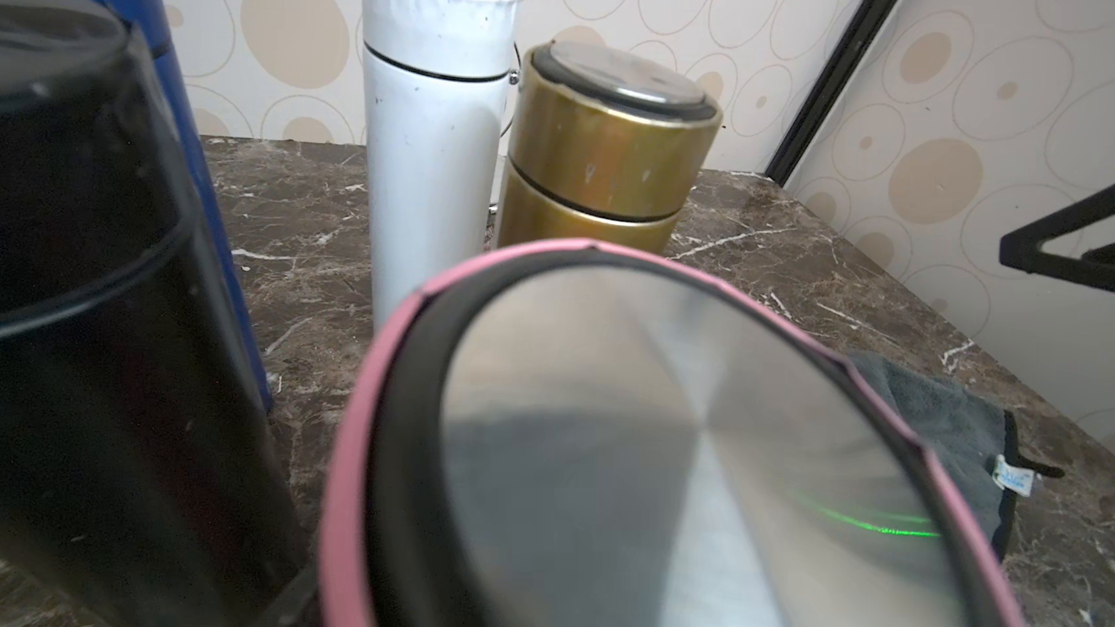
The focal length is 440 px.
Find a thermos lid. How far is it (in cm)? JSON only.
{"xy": [438, 6], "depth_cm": 15.8}
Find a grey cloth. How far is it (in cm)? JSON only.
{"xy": [962, 425], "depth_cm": 38.3}
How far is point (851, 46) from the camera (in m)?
0.657
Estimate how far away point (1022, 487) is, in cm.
34.6
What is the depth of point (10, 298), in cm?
6.3
